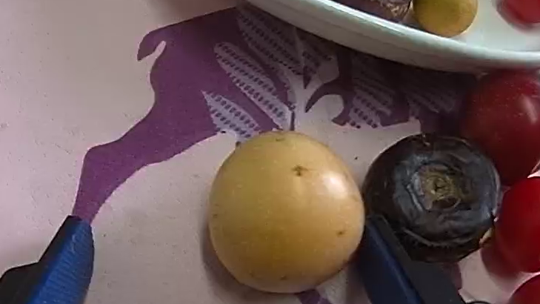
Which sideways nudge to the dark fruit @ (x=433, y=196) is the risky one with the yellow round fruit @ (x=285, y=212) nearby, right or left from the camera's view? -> left
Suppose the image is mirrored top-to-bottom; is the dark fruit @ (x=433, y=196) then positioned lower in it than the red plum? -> no
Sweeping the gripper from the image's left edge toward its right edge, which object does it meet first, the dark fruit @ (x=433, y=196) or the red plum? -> the dark fruit
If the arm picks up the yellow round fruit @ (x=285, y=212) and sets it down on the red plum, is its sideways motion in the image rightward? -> yes
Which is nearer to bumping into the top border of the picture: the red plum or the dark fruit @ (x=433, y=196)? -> the red plum
